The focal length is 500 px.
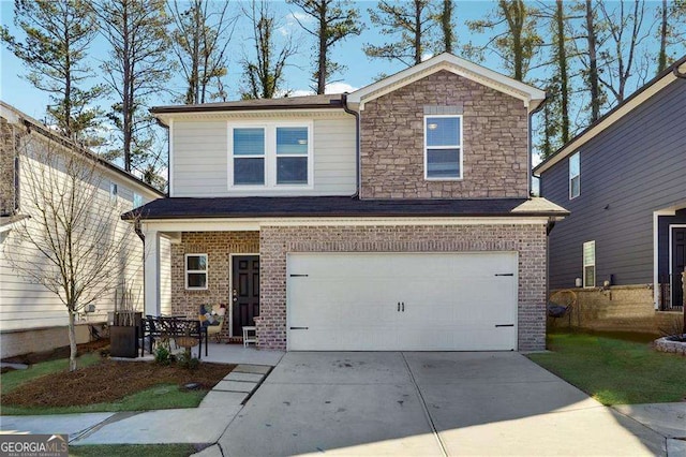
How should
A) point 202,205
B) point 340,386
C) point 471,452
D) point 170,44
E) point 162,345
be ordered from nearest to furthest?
point 471,452 < point 340,386 < point 162,345 < point 202,205 < point 170,44

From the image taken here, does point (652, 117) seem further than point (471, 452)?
Yes

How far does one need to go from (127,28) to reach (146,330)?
1634 cm

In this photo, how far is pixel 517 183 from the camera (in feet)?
36.4

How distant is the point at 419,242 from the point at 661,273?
6055 mm

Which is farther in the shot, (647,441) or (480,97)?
(480,97)

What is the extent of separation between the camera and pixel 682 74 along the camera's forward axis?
10336mm

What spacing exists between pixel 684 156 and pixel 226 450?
1079cm

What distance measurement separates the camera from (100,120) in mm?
21266

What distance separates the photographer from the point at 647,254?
12070mm

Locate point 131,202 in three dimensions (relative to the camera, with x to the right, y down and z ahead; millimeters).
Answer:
(-6492, -805, 15383)

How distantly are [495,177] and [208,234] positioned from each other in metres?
6.90

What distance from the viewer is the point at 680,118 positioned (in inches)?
426

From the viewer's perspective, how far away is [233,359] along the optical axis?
31.3 feet

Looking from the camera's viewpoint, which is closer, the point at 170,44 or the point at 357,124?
the point at 357,124

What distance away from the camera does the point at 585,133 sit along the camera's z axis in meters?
14.8

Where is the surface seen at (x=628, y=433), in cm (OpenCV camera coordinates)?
(317, 228, 557)

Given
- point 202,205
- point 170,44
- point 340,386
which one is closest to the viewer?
point 340,386

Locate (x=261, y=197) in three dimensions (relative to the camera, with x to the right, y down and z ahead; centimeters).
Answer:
(-191, -71, 1169)

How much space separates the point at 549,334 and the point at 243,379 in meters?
8.99

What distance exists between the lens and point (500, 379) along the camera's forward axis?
7980 millimetres

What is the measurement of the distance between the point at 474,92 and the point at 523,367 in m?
6.05

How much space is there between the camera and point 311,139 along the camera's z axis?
11898mm
